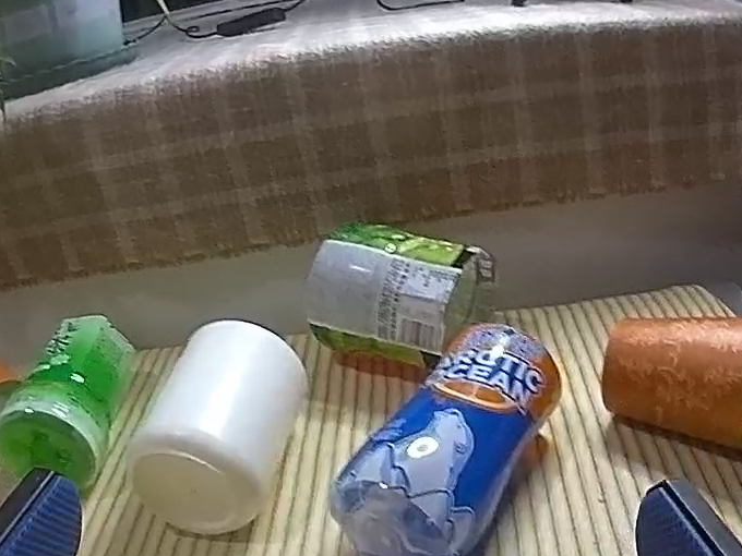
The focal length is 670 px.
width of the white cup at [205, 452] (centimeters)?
roughly 6.8 cm
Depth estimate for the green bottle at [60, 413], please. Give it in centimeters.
roughly 33.0 cm
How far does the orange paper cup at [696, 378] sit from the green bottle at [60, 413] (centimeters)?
roughly 32.4 cm
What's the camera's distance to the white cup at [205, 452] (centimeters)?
roughly 28.9 cm
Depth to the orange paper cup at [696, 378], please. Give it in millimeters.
roughly 290 mm
